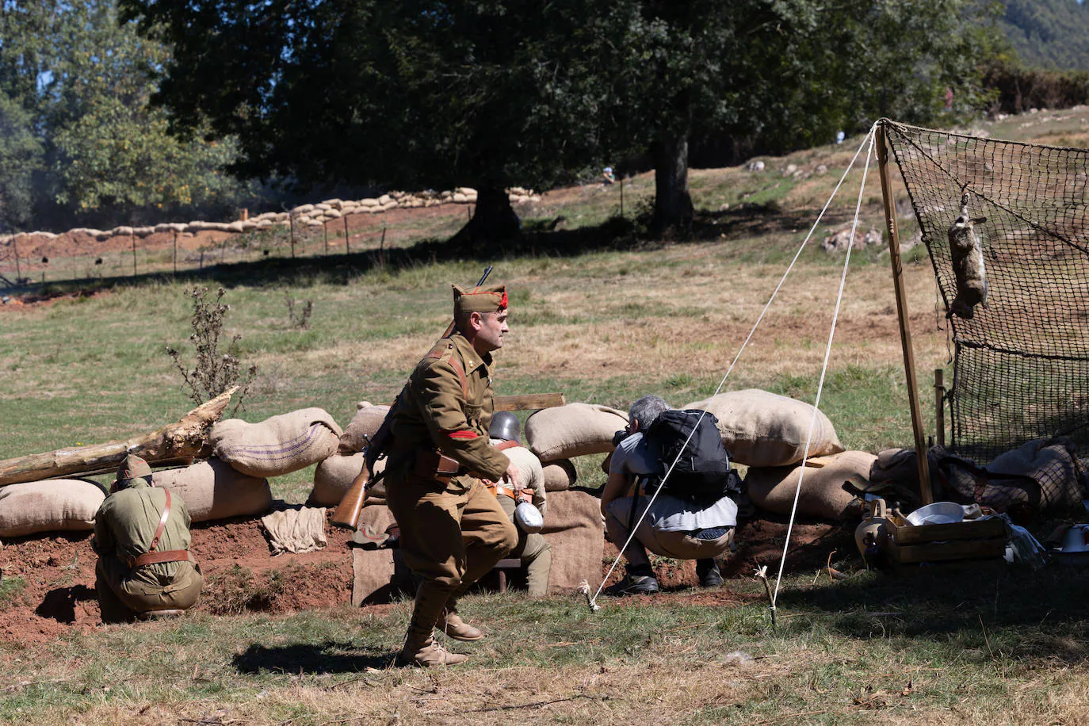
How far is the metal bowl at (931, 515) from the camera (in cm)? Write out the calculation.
Edges: (905, 517), (964, 512)
Actual span: about 33.0 cm
Span in pixels = sqrt((964 - 905)^2 + (517 - 512)^2) = 59 px
Focal length: about 2090 px
Depth = focal length * actual span / span in pixels = 2090 * 33.0 / 59 = 1169.0 cm
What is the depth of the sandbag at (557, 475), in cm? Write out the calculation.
Edges: (543, 474), (576, 474)
Actual span: about 24.0 cm
Span in pixels = 576 - 543 = 33 px
Depth = focal length * actual span / span in pixels = 2090 * 24.0 / 33 = 1520.0 cm
